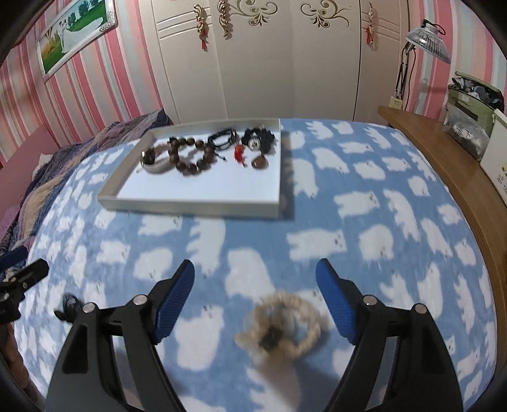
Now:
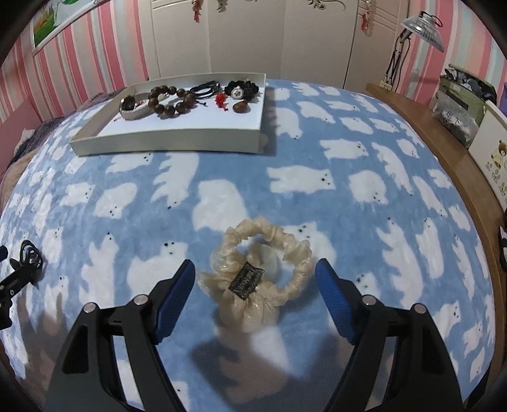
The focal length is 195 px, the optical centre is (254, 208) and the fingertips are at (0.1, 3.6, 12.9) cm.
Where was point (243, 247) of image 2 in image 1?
[268, 314]
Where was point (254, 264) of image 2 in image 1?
[277, 325]
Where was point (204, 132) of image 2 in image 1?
[229, 204]
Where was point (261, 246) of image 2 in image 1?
[282, 310]
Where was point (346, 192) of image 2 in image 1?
[356, 253]
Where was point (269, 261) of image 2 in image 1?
[288, 322]
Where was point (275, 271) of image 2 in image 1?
[293, 328]
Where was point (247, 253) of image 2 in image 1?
[271, 318]
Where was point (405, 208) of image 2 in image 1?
[409, 258]
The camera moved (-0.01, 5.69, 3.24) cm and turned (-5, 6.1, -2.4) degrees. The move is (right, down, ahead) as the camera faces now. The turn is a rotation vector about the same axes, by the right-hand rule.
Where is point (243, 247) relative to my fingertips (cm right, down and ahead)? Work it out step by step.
Same point in image 1: (268, 314)
Lens distortion: too large to triangulate
Estimated depth ~ 15.4 cm
Right of the camera = (x - centre x) * depth / focal length = (243 - 254) * 15.4 / 195 = -0.9 cm
Down from the camera = (y - centre y) * depth / focal length = (247 - 208) * 15.4 / 195 = 3.1 cm
From the fingertips = (right, down, depth) - fingertips = (-0.9, 3.1, 15.4) - (0.1, 3.6, 12.9) = (-1.0, -0.5, 2.5) cm
Would the fingertips close on that exact spot? no
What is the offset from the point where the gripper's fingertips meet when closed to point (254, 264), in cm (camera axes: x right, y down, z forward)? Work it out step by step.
Same point in image 1: (277, 325)
Lens distortion: too large to triangulate
Estimated depth ~ 13.8 cm
Right of the camera ~ 0.1 cm
Down from the camera ~ 4.1 cm
From the fingertips = (right, down, depth) - fingertips = (0.1, 4.1, 13.8) - (0.1, 3.6, 12.9) = (0.0, 0.5, 0.9) cm
Would the fingertips close on that exact spot? maybe
